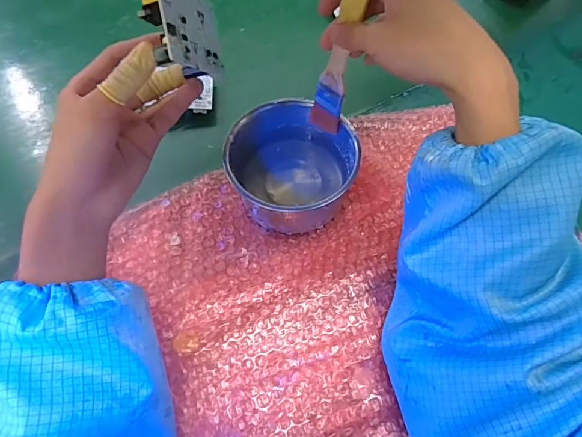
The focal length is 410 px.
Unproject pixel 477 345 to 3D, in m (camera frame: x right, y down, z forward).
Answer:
(0.133, 0.090, 0.290)

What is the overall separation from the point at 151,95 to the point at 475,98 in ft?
0.829

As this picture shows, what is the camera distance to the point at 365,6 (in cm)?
30.0

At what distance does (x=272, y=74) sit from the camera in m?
0.534

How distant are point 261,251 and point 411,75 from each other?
0.209 meters

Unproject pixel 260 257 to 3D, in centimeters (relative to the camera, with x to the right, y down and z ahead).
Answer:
(-2.8, 3.6, 39.0)

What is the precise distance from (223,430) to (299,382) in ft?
0.229

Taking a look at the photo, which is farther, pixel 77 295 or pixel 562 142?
pixel 77 295

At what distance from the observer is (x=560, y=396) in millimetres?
261

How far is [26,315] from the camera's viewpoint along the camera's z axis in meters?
0.250

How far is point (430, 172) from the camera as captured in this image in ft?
0.890

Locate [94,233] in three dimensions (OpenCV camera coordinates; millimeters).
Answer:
(-136, 10, 293)

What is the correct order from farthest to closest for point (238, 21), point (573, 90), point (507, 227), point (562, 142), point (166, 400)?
point (238, 21) > point (573, 90) > point (166, 400) > point (507, 227) > point (562, 142)

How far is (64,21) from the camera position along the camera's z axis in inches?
22.77

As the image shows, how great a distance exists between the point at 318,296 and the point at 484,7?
49.8 cm

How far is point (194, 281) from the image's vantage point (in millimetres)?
376

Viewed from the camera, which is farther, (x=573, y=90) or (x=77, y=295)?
(x=573, y=90)

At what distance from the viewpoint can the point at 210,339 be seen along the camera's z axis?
362 mm

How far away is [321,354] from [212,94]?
32.9 centimetres

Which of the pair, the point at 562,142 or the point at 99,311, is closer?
the point at 562,142

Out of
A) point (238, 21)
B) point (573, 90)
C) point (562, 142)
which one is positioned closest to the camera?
point (562, 142)

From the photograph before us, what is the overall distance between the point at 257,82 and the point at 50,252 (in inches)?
13.35

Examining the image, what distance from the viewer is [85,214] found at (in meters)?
0.285
